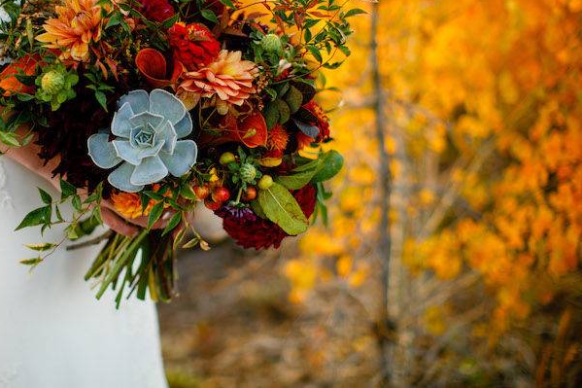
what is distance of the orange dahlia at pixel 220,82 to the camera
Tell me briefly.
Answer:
81.2 centimetres.
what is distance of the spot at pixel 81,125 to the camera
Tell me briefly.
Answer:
About 83.7 centimetres from the camera.
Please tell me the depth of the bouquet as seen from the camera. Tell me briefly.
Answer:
It's roughly 81.6 centimetres from the lens.
